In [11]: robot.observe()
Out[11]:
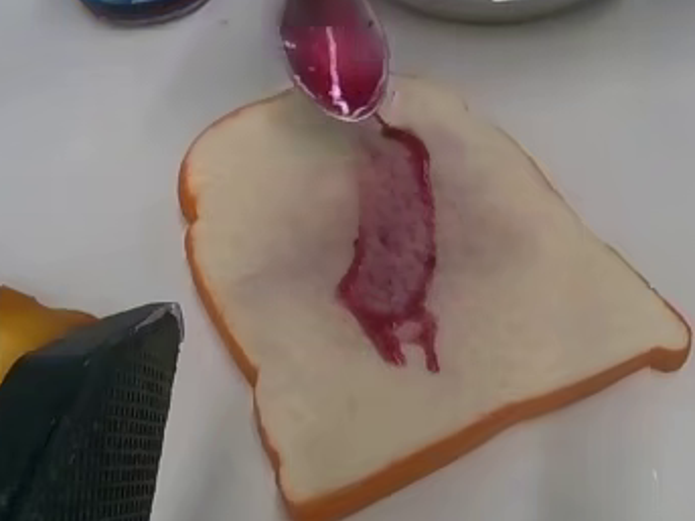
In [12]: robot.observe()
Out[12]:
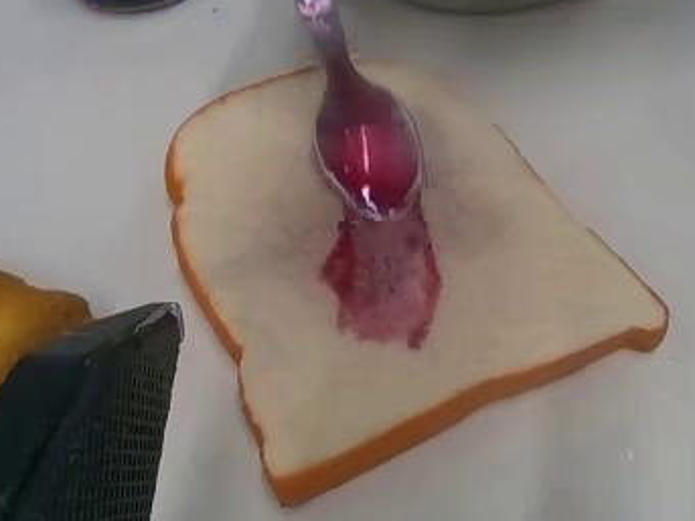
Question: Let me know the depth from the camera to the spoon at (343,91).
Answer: From the look of it, the spoon at (343,91) is 9.2 inches from the camera.

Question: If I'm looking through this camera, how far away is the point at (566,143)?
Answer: The point at (566,143) appears at a camera distance of 10.0 inches.

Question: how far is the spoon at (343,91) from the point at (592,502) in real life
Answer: The actual distance between the point at (592,502) and the spoon at (343,91) is close to 5.1 inches.

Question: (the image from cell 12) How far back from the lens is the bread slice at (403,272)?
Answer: The bread slice at (403,272) sits 8.5 inches from the camera.

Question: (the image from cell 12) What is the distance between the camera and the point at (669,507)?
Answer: The range from the camera to the point at (669,507) is 6.9 inches.

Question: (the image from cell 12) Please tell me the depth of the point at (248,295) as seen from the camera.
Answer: In camera coordinates, the point at (248,295) has a depth of 8.4 inches.

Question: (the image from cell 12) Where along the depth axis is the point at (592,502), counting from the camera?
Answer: Looking through the camera, the point at (592,502) is about 7.0 inches away.

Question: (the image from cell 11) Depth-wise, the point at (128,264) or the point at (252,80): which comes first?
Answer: The point at (128,264) and the point at (252,80) differ in depth, and the closer of them is the point at (128,264).

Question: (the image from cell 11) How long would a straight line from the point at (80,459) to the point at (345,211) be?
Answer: In the real scene, the point at (80,459) and the point at (345,211) are separated by 6.5 inches, point to point.

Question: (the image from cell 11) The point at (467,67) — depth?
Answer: The camera is separated from the point at (467,67) by 11.2 inches.

